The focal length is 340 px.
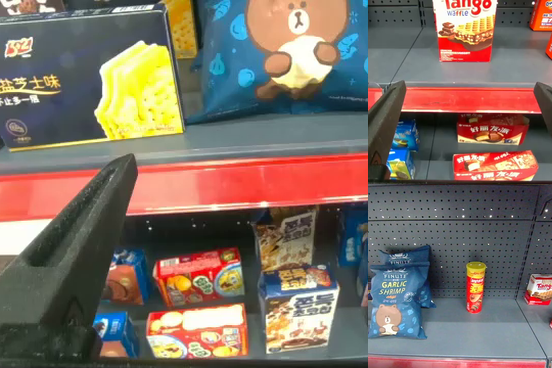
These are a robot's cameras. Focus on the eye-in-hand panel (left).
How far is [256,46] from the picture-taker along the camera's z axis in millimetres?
259

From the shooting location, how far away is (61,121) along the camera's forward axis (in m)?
0.302

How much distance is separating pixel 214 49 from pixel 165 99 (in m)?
0.062

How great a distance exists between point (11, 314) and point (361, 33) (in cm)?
28.2

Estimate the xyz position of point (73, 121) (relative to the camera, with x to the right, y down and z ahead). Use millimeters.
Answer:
(-90, -53, 300)

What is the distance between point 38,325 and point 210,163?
204 millimetres

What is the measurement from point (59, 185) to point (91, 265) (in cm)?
20.8

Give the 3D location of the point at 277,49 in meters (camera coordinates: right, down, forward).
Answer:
(0.073, -0.105, 0.254)

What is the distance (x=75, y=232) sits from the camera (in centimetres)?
9.9

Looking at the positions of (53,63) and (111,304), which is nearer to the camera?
(53,63)

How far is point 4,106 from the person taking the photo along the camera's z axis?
0.298 meters

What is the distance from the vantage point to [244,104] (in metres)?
0.282

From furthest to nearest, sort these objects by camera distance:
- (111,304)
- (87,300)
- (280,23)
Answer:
1. (111,304)
2. (280,23)
3. (87,300)

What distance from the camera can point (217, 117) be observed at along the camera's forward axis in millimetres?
295

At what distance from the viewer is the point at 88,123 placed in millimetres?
301

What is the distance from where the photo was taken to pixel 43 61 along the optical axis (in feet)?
0.892

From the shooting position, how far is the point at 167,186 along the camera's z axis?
0.274 m

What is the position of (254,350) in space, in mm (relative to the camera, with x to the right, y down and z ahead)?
(118, 277, 540)

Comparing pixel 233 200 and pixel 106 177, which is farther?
pixel 233 200

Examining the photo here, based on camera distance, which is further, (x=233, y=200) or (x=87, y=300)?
(x=233, y=200)

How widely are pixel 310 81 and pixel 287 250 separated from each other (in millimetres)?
365

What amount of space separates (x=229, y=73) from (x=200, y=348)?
45.3 centimetres

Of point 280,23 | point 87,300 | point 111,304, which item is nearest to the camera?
point 87,300
